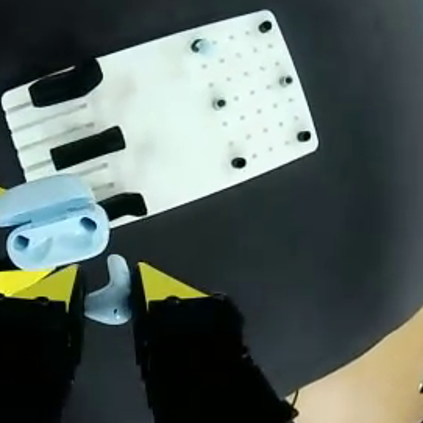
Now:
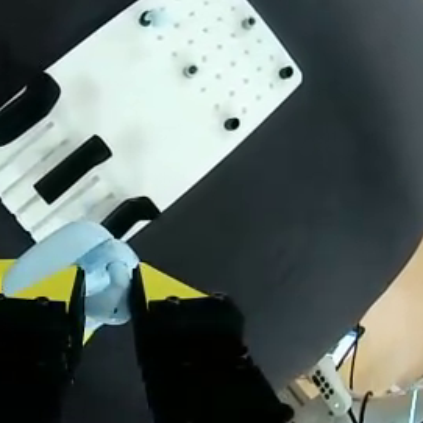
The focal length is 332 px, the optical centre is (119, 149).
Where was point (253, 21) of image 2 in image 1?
[291, 80]
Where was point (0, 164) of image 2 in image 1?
[29, 123]
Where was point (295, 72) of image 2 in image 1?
[313, 139]
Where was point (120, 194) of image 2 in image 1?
[120, 186]
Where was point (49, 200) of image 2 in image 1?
[58, 167]
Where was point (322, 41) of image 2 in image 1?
[348, 120]
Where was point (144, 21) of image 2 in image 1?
[195, 47]
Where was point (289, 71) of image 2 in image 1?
[307, 136]
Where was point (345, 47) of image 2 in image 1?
[369, 134]
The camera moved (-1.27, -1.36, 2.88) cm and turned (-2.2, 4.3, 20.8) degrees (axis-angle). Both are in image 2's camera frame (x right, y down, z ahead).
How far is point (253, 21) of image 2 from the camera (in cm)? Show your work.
In image 1: (291, 80)
Lens distortion: too large to triangulate
Depth ≈ 27.7 cm
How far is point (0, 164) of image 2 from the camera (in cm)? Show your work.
In image 1: (29, 123)
Lens distortion: too large to triangulate
Depth ≈ 27.3 cm
